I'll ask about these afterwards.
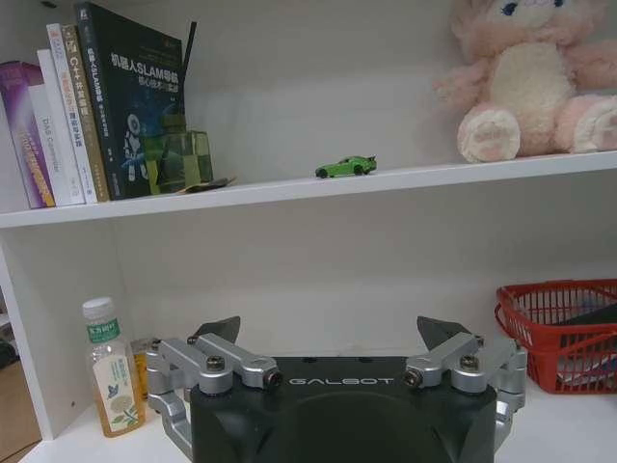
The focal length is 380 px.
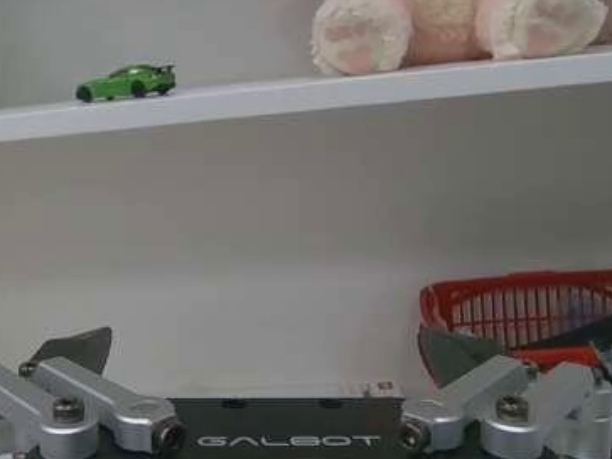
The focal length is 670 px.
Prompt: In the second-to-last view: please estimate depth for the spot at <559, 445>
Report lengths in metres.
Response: 0.459

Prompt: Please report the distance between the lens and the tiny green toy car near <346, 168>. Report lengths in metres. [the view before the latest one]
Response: 0.492

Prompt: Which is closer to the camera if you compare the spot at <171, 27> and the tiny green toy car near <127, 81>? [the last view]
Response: tiny green toy car near <127, 81>

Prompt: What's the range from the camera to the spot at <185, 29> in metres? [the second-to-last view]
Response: 0.659

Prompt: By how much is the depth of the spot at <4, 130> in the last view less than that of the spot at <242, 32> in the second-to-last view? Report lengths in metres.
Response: 0.203

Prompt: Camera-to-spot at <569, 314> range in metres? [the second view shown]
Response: 0.723

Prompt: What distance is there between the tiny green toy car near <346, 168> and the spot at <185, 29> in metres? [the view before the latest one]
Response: 0.416

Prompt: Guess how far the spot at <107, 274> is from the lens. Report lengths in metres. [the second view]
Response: 0.728

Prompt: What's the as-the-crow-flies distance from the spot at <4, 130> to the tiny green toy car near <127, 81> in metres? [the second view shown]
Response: 0.098

